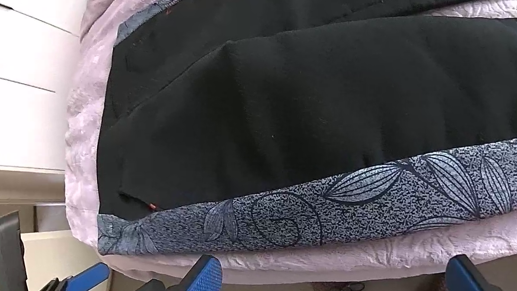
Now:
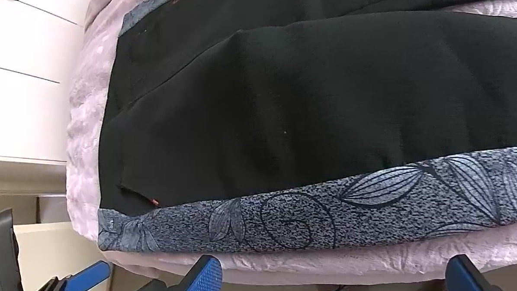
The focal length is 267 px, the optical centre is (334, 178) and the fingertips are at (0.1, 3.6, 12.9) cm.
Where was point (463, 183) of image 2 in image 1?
[442, 179]
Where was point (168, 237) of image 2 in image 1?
[166, 239]
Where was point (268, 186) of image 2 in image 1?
[260, 188]
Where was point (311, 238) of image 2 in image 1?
[299, 235]
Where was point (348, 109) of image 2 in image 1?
[331, 113]
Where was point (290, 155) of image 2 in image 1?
[279, 157]
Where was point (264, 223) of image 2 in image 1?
[255, 222]
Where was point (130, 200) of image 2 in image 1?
[129, 204]
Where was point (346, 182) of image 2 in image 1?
[329, 181]
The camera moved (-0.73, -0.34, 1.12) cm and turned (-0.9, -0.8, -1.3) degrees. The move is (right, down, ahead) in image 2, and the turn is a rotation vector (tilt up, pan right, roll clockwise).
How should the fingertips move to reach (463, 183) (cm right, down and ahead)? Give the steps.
Match in image 1: (442, 179)
Lens distortion: too large to triangulate
Estimated depth: about 14.7 cm
Right of the camera: about 7.8 cm
Down from the camera: about 0.3 cm
Offset = (right, down, depth) - fingertips = (7.8, 0.3, 14.7) - (0.1, 3.6, 12.9) = (7.7, -3.3, 1.8) cm
If I closed now, would that point be between the fingertips? no
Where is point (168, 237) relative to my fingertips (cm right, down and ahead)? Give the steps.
Match in image 1: (166, 239)
Lens distortion: too large to triangulate
Estimated depth: about 21.5 cm
Right of the camera: about -15.8 cm
Down from the camera: about 5.6 cm
Offset = (right, down, depth) - fingertips = (-15.8, 5.6, 21.5) - (0.1, 3.6, 12.9) = (-15.9, 2.0, 8.6) cm
If I closed now, would that point be between the fingertips? no
